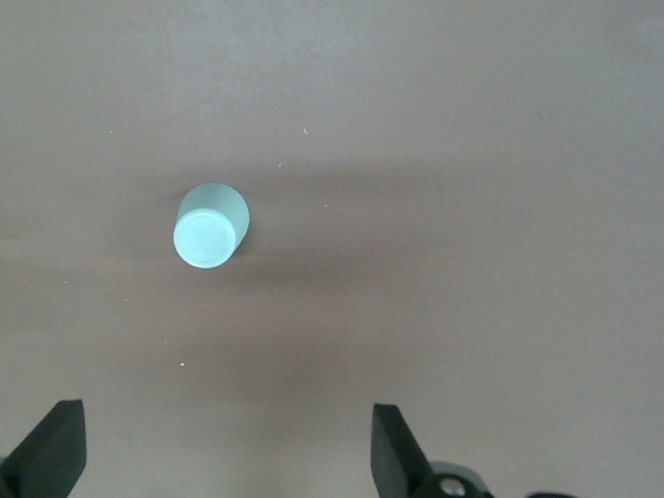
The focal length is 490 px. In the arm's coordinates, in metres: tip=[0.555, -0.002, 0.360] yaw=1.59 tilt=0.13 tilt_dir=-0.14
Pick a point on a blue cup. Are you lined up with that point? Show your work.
Blue cup: pixel (213, 222)
Where the gripper would land: (258, 209)
Gap right in the picture ~ -0.038 m
Gap up in the picture ~ 0.005 m (measured parallel to the ground, though from here the point appears below the landing spot)
Picture right, in the arm's axes = (cos(yaw), sin(yaw)) = (cos(1.59), sin(1.59)) = (-0.019, 1.000)
Picture up, in the arm's axes = (-sin(yaw), cos(yaw)) = (-1.000, -0.019)
Move = gap right * picture right + gap up * picture up = -0.038 * (-0.019, 1.000) + 0.005 * (-1.000, -0.019) = (-0.004, -0.038) m
Target = tip + move = (0.555, -0.002) + (-0.004, -0.038) = (0.551, -0.040) m
Length of the move = sqrt((-0.004)**2 + (-0.038)**2) = 0.038 m
Lined up (within 0.02 m)? 0.038 >= 0.02, so no
